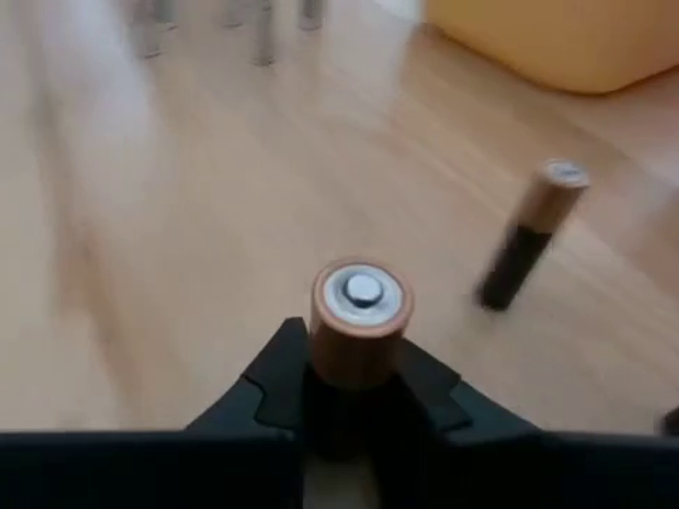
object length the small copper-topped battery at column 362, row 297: 2.2 centimetres.
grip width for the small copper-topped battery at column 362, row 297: 1.3 centimetres.
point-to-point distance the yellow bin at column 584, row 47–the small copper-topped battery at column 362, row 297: 17.9 centimetres.
